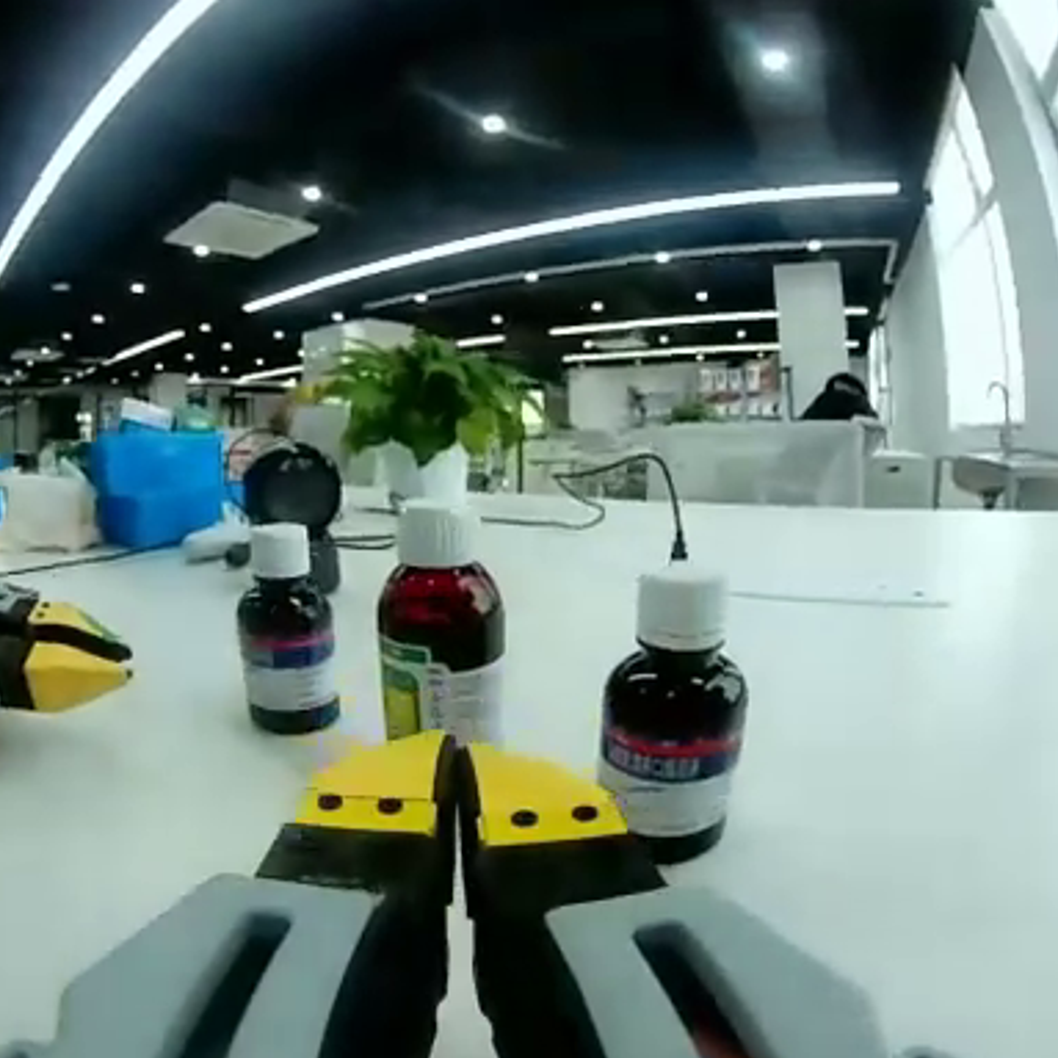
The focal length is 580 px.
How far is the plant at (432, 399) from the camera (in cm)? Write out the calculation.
True size ≈ 32.6 cm
Endpoints: (326, 388), (522, 409)
Apparent size = sqrt((522 - 326)^2 + (409 - 388)^2) = 197 px
Distance = focal length * true size / apparent size = 580 * 32.6 / 197 = 96.0 cm
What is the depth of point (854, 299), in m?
4.96
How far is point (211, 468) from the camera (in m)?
0.72
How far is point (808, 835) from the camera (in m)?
0.15
